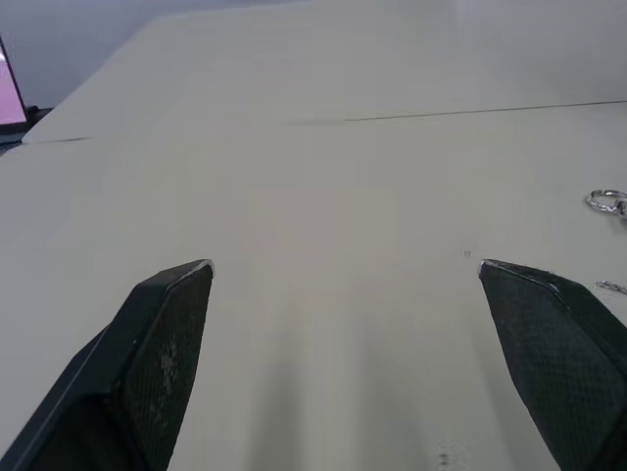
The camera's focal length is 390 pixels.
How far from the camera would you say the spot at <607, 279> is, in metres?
around 0.162 m

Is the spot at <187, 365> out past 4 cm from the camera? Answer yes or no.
yes

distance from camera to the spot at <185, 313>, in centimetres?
around 7.9 cm

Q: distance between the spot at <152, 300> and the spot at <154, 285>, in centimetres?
around 0.6 cm

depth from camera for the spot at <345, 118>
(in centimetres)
around 29.7 cm

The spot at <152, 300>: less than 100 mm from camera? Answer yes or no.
yes

